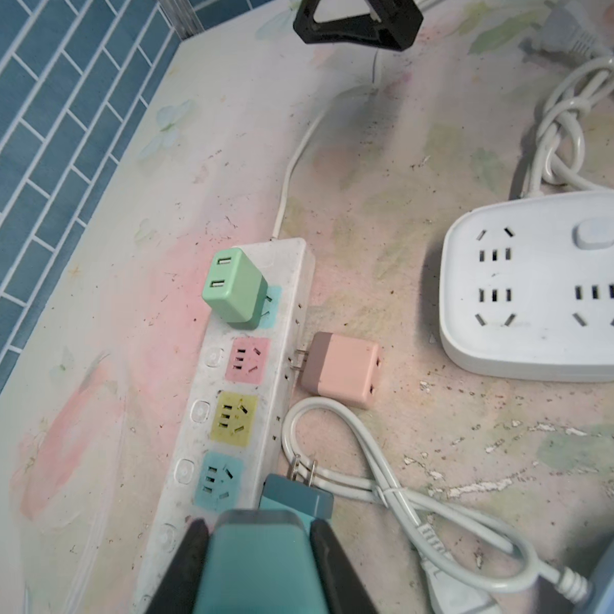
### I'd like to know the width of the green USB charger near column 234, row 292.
I'd estimate 5.0 cm.

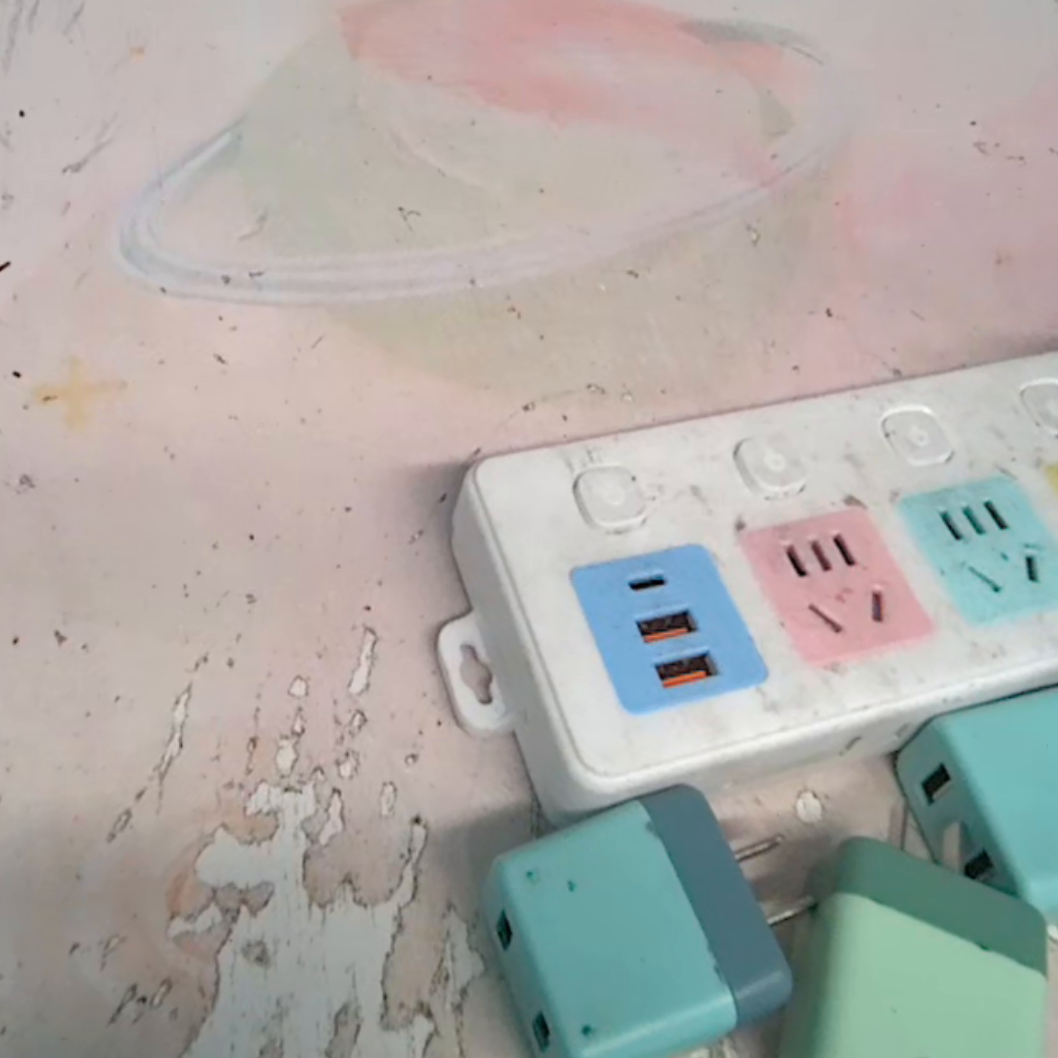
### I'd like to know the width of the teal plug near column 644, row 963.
I'd estimate 5.0 cm.

